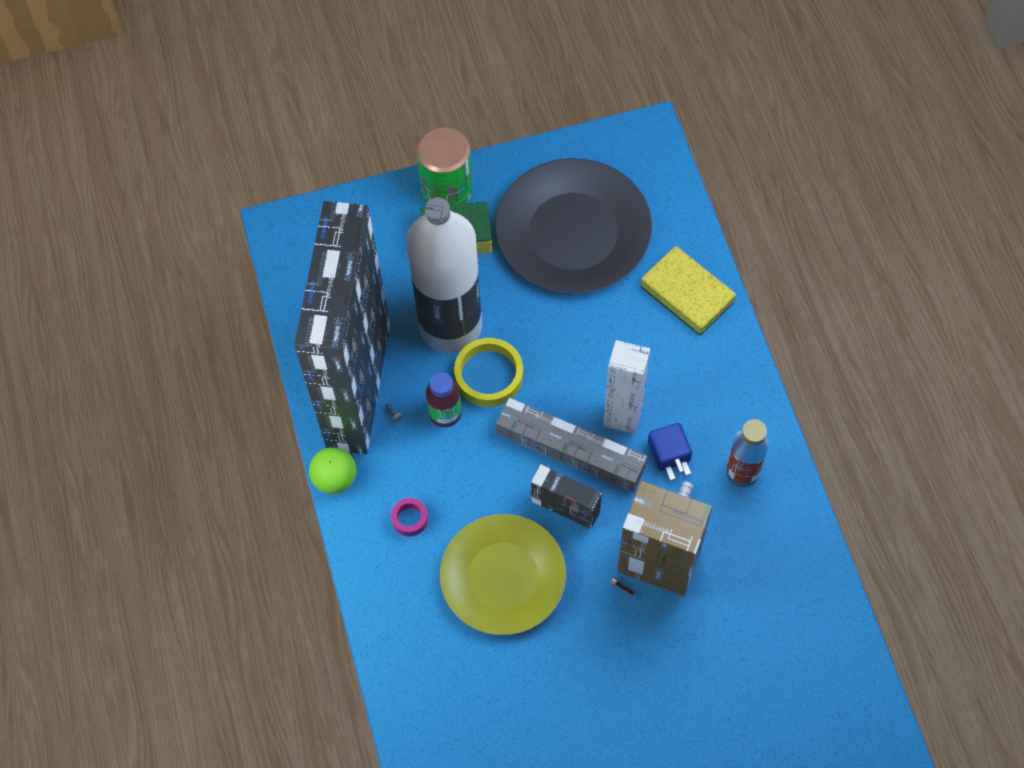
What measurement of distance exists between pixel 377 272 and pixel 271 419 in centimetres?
92.8

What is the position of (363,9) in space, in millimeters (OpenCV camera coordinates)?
(-305, -769, 3377)

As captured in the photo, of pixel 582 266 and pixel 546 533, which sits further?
pixel 582 266

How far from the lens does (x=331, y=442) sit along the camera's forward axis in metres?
2.18

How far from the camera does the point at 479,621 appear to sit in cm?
209.2

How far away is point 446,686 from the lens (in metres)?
2.07

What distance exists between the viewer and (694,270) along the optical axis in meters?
2.28

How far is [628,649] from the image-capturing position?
6.846ft

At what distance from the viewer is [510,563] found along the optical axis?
213.4cm

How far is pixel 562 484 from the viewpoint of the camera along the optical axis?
210.5cm

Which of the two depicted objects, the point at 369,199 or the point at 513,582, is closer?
the point at 513,582

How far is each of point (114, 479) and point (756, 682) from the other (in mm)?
1362

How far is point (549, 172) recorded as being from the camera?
93.25 inches

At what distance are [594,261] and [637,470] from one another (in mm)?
335

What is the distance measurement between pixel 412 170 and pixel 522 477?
0.51 meters

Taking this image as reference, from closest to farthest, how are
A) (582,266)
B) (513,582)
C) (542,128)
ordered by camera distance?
(513,582)
(582,266)
(542,128)

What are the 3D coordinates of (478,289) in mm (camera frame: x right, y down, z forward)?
(-44, -125, 2176)
